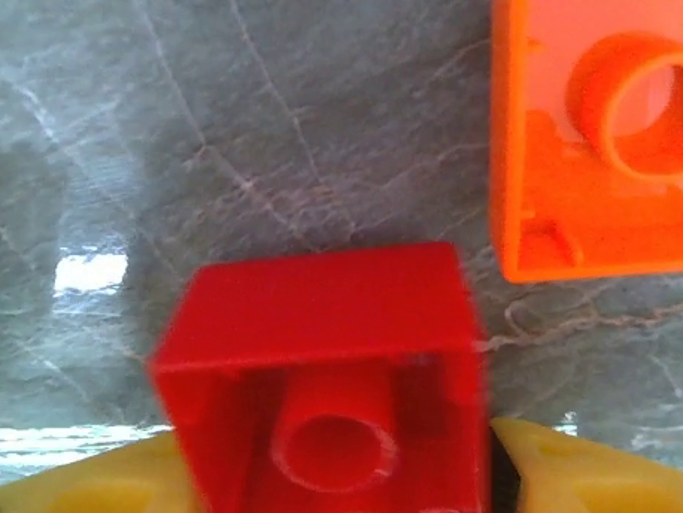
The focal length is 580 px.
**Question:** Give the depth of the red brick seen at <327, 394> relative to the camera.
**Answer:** ~6.0 cm

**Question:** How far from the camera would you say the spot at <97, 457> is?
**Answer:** ~7.8 cm

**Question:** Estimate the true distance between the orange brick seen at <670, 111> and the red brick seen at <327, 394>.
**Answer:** ~4.7 cm

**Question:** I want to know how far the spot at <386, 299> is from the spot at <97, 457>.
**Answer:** ~4.5 cm

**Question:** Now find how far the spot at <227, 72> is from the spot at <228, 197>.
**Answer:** ~1.6 cm

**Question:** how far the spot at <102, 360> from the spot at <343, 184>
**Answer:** ~4.5 cm

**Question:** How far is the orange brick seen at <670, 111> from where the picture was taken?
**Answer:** ~6.0 cm

